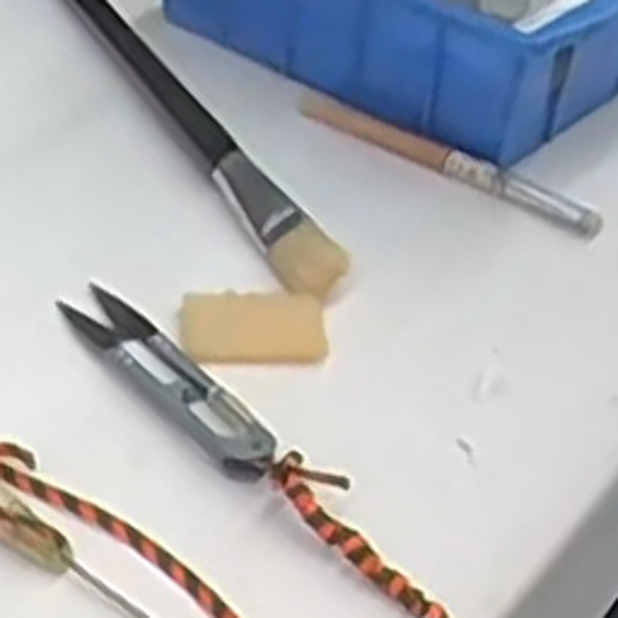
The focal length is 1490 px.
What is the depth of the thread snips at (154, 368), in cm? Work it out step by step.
Opposite edges: (60, 301), (257, 477)
Actual size ≈ 8.3 cm
Size in pixels = √((257 - 60)² + (477 - 301)²) = 264 px
Depth = focal length × actual size / size in pixels = 1490 × 8.3 / 264 = 46.8 cm
